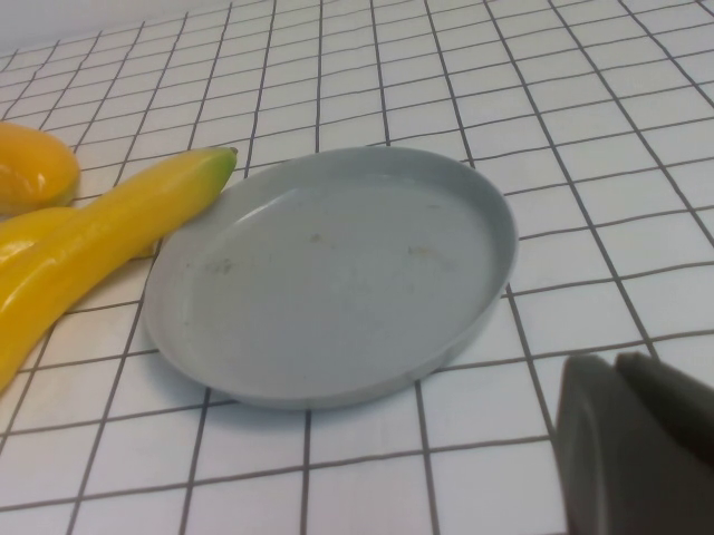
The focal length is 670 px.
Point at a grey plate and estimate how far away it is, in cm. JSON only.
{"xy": [336, 280], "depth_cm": 33.7}
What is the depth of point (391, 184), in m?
0.39
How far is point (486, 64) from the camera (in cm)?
48.8
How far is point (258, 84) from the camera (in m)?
0.54
